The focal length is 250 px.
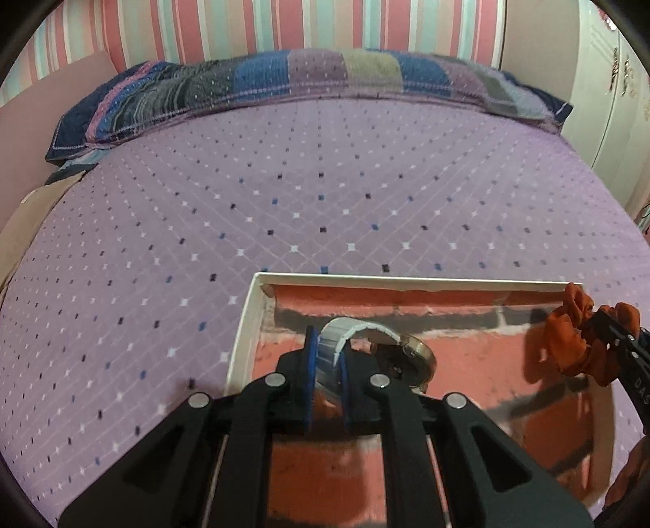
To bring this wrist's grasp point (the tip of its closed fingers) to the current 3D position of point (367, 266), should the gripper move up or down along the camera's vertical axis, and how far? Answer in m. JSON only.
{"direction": "up", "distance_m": 0.035}

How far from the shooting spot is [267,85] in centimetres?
55.7

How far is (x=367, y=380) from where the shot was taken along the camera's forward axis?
75 millimetres

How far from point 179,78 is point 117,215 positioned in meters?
0.681

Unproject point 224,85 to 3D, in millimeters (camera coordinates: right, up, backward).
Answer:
(-298, 535, -549)

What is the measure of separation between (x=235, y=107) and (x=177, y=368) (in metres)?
0.688

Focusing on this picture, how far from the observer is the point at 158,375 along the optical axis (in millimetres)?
161

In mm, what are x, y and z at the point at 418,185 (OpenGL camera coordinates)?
(123, 107, -302)

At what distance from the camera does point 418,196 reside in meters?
0.285

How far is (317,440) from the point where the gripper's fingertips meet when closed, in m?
0.079

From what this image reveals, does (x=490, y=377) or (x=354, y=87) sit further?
(x=354, y=87)

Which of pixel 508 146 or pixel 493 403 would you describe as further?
pixel 508 146

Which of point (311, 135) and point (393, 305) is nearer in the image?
point (393, 305)

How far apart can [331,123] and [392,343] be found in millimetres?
463

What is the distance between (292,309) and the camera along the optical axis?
0.195 metres

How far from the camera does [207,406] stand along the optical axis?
0.057 metres

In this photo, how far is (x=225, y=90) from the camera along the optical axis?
0.553m

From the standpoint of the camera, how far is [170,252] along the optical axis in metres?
0.245

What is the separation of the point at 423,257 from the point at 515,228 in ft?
0.528

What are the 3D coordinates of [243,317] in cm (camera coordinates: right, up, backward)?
(-5.3, -3.3, -15.5)

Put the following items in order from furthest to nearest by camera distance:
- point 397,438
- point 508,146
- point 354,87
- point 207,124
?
point 354,87 > point 207,124 > point 508,146 > point 397,438

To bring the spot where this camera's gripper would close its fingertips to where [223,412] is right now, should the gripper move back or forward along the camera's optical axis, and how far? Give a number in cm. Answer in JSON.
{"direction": "back", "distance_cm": 6.9}

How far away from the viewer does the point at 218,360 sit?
0.172m

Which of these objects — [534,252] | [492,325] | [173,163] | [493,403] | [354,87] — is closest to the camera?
[493,403]

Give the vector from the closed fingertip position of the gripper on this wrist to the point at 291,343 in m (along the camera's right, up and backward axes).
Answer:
(-0.025, -0.022, -0.049)

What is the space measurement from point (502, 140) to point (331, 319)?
62.3cm

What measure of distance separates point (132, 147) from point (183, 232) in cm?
56.9
